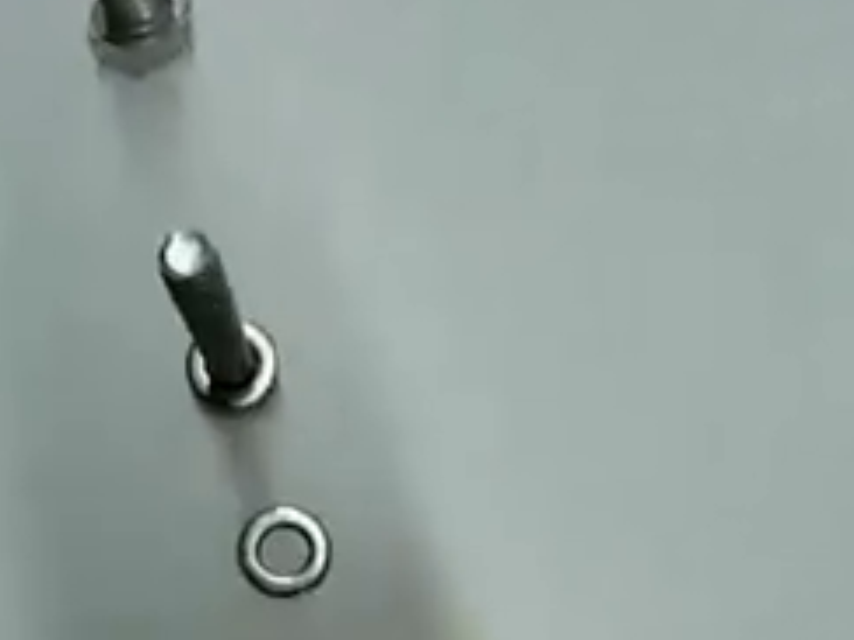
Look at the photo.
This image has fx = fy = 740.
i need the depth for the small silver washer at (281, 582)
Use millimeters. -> 151 millimeters or so.
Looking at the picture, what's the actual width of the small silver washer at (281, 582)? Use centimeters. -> Roughly 1.9 centimeters.
